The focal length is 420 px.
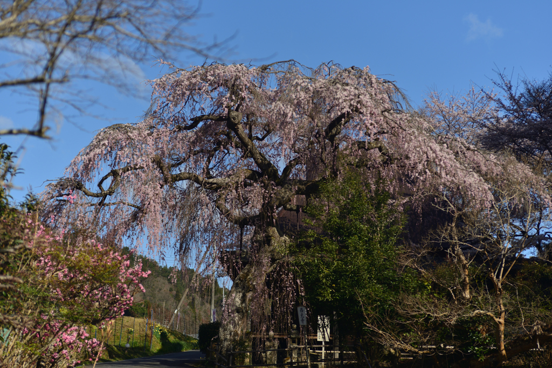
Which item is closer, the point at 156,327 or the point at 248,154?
the point at 248,154

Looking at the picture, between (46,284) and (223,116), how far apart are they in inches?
291

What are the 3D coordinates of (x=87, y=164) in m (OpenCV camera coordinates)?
(-5.63, -0.58, 12.49)

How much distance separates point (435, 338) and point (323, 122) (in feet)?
24.8

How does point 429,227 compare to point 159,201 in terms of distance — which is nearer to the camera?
point 159,201

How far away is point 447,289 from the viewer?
1080 centimetres

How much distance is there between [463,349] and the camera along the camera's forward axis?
11.6m

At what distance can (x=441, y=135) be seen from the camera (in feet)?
51.3

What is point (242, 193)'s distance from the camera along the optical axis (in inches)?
574

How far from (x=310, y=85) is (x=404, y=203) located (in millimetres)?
6961

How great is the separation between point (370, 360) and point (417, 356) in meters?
2.49

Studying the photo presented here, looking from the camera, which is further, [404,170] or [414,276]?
[404,170]

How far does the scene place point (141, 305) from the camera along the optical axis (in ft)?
135

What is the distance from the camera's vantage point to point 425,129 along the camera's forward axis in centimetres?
1496

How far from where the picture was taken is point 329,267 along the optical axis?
12.4 m

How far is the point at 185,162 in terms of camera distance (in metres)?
14.2

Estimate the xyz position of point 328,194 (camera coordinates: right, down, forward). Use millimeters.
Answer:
(1716, 352, 13680)

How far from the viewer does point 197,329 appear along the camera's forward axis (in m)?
63.7

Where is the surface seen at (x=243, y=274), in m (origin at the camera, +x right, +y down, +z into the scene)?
(-1.12, 3.12, 14.41)

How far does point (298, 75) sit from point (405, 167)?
16.5 ft

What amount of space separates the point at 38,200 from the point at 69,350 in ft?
15.3

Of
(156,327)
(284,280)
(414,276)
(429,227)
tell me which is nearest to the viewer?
(414,276)

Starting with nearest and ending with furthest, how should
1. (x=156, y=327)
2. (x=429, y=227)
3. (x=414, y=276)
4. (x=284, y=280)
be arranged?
1. (x=414, y=276)
2. (x=284, y=280)
3. (x=429, y=227)
4. (x=156, y=327)
